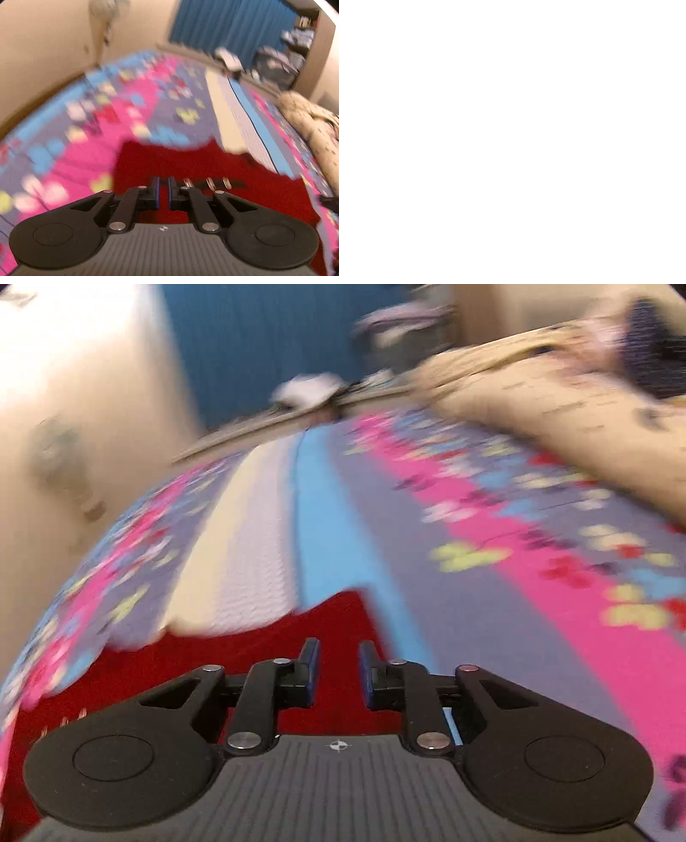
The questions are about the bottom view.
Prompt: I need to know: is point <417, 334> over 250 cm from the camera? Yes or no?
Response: No.

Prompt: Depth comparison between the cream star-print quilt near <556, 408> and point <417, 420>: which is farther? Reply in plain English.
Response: Given the cream star-print quilt near <556, 408> and point <417, 420>, the farther one from the lens is point <417, 420>.

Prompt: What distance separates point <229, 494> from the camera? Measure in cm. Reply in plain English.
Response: The distance from the camera to point <229, 494> is 73.8 cm.

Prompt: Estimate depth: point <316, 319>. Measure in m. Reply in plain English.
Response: Seen from the camera, point <316, 319> lies at a depth of 1.812 m.

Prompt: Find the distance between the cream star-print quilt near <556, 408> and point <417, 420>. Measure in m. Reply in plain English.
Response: The vector from the cream star-print quilt near <556, 408> to point <417, 420> has a length of 0.580 m.

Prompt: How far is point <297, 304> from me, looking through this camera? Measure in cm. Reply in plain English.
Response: The distance between the lens and point <297, 304> is 172.6 cm.

